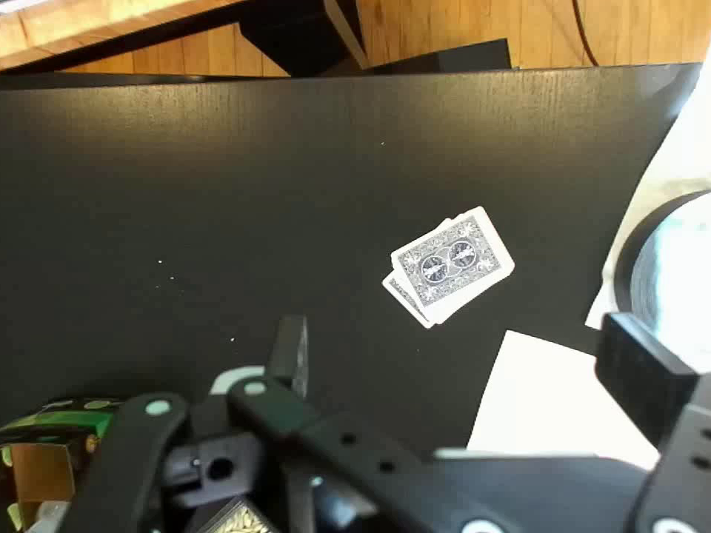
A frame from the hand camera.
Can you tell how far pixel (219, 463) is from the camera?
Roughly 113 mm from the viewpoint.
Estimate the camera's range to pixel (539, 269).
It's about 485 mm away.
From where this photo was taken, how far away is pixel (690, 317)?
Around 415 mm.
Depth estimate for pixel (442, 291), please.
Close to 502 mm.
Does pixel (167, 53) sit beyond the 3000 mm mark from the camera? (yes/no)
No
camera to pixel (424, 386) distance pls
I'd estimate 519 mm.
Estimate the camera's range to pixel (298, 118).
Maybe 507 mm.
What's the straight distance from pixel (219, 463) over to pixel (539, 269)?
roughly 420 mm
